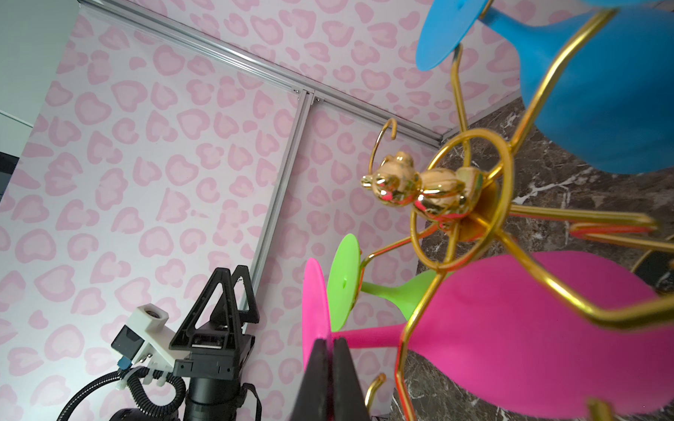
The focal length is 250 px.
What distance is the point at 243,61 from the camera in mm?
628

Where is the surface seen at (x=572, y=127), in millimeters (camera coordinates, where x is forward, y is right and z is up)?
(174, 158, 52)

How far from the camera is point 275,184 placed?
25.50 inches

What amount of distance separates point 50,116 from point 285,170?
0.533 m

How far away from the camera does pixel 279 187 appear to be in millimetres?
620

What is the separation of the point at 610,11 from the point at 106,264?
30.50 inches

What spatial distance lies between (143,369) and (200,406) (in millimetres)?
82

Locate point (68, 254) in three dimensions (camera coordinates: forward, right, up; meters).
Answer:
(0.525, -0.591, -0.090)

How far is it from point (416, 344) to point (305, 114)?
61.9cm

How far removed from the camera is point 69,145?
542mm

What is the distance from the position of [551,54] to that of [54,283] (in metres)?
0.855

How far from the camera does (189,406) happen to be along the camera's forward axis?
0.263m

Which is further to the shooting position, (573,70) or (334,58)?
(334,58)

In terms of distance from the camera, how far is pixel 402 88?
2.003ft

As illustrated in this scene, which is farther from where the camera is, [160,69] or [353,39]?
[160,69]

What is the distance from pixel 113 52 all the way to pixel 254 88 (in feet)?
1.081

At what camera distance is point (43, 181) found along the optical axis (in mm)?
524

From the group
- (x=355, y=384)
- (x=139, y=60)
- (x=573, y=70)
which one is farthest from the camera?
(x=139, y=60)

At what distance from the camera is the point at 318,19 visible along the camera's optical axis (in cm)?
49.0

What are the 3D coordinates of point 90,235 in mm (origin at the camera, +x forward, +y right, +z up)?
(538, -553, -52)

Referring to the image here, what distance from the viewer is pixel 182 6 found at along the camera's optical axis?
0.542 m

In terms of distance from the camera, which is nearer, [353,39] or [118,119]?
[353,39]

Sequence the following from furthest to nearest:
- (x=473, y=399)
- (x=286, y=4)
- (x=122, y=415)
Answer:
(x=286, y=4), (x=473, y=399), (x=122, y=415)
